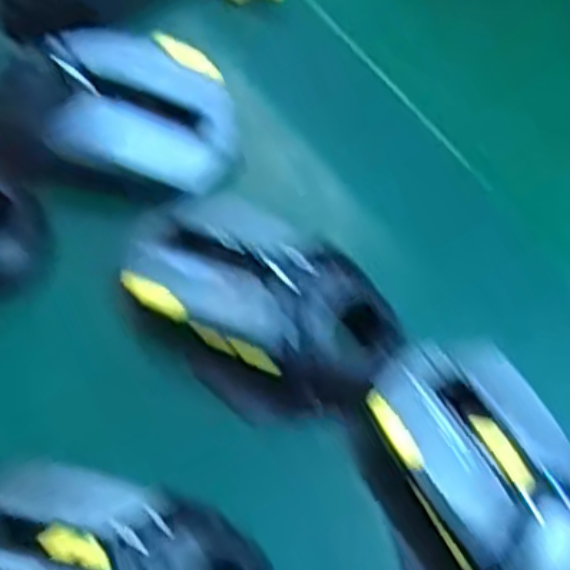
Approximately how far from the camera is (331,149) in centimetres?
50.1

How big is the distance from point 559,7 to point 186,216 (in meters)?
0.25

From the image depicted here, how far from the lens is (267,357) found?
0.34 meters

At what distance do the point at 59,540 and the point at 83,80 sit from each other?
0.20 meters

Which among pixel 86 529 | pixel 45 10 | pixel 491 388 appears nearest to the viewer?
pixel 86 529

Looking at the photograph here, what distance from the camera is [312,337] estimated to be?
33.8 cm

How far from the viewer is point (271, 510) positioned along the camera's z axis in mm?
355

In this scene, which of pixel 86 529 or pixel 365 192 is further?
pixel 365 192

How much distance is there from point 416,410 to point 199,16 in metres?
0.23

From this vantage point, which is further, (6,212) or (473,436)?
(6,212)

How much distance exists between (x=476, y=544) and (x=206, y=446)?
11.5 cm

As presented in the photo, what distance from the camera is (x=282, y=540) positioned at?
35.0 cm

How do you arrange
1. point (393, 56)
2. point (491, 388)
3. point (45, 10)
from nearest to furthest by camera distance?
point (491, 388) → point (45, 10) → point (393, 56)

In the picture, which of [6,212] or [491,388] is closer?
[491,388]

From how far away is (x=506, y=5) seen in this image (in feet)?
1.62

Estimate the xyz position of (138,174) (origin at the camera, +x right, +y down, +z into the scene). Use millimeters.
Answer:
(-63, -47, 381)

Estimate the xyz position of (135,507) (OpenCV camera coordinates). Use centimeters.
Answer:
(-5.3, 7.9, 31.2)

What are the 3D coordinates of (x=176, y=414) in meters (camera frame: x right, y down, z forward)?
(-0.045, 0.054, 0.366)

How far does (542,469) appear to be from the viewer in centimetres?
31.7

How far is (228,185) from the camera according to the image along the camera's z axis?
0.39 meters

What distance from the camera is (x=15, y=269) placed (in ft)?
1.23

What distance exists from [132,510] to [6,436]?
8.2cm

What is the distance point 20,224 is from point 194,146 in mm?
83
